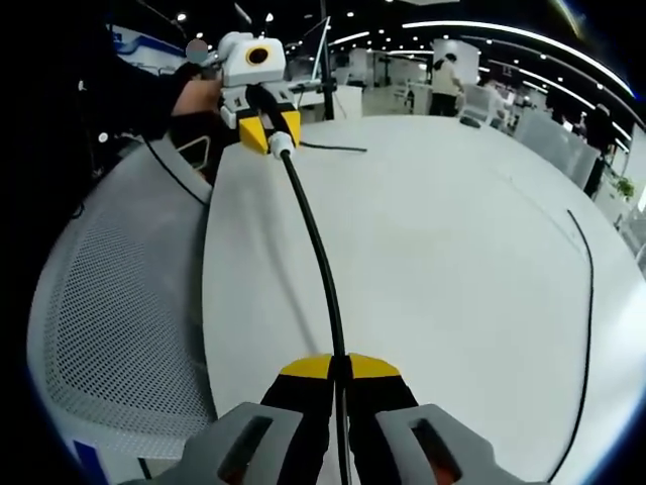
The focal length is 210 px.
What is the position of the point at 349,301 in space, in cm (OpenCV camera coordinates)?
(1.7, 4.6, 18.7)

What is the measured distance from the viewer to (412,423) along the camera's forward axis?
0.04 m

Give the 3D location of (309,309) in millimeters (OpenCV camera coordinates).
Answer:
(-19, 53, 185)

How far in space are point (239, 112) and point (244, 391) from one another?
25.9 cm

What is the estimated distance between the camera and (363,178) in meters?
0.33

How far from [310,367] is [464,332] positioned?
14.6cm

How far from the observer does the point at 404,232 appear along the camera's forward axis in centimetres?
24.2

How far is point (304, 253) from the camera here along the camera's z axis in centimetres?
23.1

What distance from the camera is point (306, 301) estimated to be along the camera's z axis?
190 millimetres

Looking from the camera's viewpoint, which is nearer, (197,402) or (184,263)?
(197,402)

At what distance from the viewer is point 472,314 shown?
0.16 m

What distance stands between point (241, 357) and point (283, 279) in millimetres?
87

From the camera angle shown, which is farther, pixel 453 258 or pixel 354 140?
pixel 354 140

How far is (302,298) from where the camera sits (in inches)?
7.57

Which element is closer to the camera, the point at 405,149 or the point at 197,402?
the point at 197,402

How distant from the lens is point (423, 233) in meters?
0.24

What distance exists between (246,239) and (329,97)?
72.5cm

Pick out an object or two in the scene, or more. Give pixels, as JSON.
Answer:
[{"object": "cable", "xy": [318, 254]}, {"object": "mesh chair", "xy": [122, 304]}]
